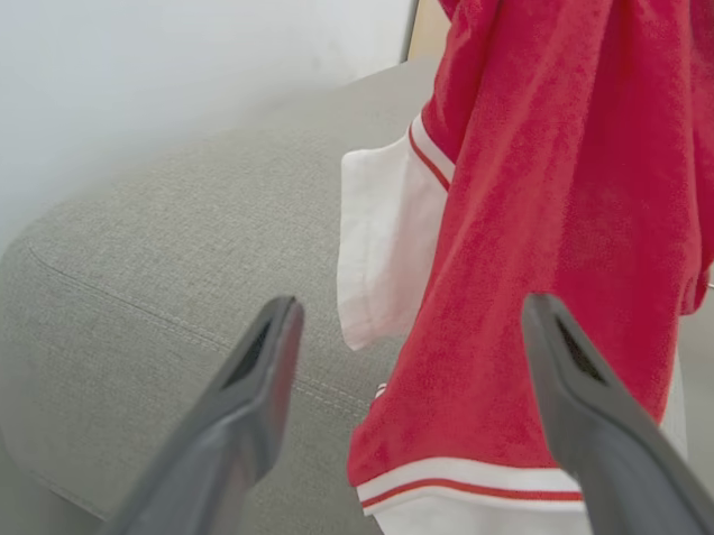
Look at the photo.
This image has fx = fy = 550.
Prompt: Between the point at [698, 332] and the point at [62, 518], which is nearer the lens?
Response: point at [62, 518]

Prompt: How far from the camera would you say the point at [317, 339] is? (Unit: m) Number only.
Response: 0.371

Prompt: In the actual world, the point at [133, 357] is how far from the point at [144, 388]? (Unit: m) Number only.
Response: 0.023

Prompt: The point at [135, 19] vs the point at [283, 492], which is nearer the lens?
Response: point at [283, 492]

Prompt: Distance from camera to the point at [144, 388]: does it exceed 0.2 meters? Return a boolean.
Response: True

